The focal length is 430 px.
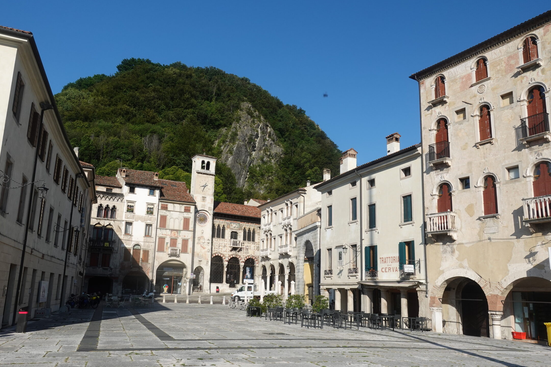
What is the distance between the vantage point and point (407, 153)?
89.1 feet

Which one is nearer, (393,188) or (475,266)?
(475,266)

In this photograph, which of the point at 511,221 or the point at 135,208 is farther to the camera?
the point at 135,208

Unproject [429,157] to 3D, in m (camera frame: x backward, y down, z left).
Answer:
(-25.63, -1.50, -9.01)

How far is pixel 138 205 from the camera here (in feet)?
185

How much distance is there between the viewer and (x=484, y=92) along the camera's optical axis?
23.5m

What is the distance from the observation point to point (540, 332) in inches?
801

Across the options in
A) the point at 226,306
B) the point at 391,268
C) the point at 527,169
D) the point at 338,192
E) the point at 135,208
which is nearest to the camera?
the point at 527,169

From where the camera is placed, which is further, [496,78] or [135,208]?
[135,208]

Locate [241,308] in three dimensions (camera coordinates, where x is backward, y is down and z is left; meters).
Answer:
(-37.74, 11.14, 3.02)

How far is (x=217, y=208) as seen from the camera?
208ft

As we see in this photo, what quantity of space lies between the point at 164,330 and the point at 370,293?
646 inches

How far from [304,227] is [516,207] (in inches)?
887

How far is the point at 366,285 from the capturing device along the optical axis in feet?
91.8

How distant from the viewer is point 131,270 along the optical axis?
5479 centimetres

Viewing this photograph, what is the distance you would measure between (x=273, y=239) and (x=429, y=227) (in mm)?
30945

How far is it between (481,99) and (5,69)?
2221 cm

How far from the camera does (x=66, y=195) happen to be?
27531mm

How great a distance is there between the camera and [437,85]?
1043 inches

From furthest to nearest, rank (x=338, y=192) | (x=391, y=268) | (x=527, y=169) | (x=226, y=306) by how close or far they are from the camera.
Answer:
(x=226, y=306) → (x=338, y=192) → (x=391, y=268) → (x=527, y=169)

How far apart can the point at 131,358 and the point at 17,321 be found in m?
7.39

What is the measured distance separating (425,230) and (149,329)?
52.5 feet

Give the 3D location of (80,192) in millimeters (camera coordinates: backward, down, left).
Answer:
(-34704, 788, 16066)
